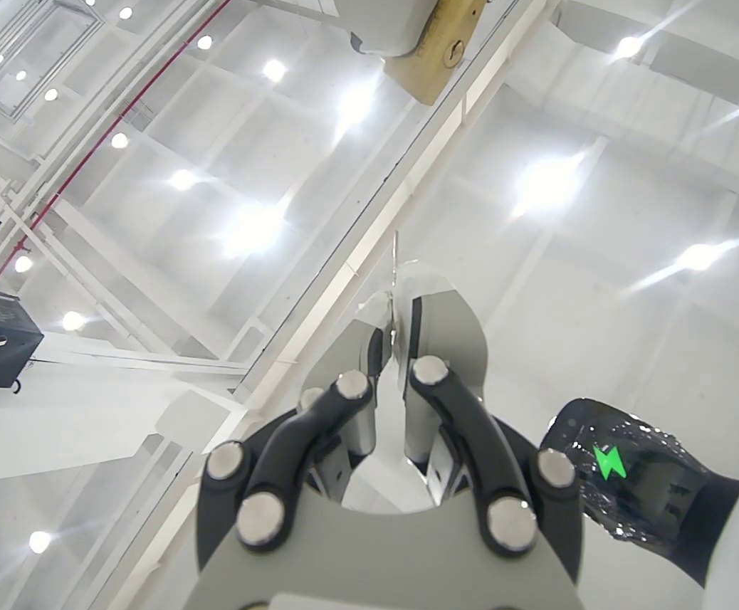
The scene depth at point (x=171, y=131) is 3.97 metres.
Judging by eye, point (x=201, y=230) is 3.72 metres from the camera.
The z-distance from the camera to point (x=292, y=222) is 3.54 metres.
The range from the camera to point (x=75, y=275) is 3.50 metres.
